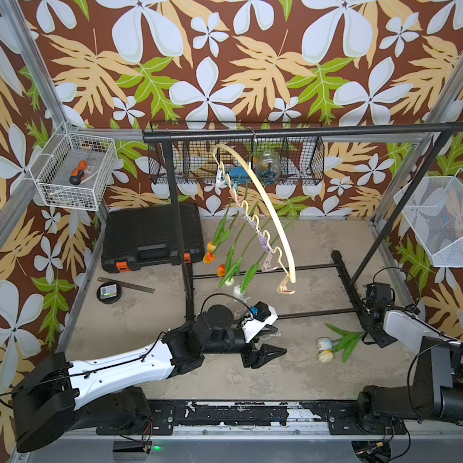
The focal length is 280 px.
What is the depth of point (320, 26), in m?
0.730
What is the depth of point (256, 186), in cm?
54.6
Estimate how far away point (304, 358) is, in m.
0.866
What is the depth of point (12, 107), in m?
0.725
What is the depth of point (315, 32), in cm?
74.1
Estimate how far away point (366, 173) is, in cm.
109.4
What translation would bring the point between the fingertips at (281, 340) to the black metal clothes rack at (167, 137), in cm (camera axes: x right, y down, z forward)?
-23.8, -42.1, -18.2
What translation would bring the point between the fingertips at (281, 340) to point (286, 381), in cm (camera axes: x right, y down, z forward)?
4.2, 16.6, 14.4
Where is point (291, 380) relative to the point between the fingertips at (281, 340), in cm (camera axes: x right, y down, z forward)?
5.6, 16.5, 14.3
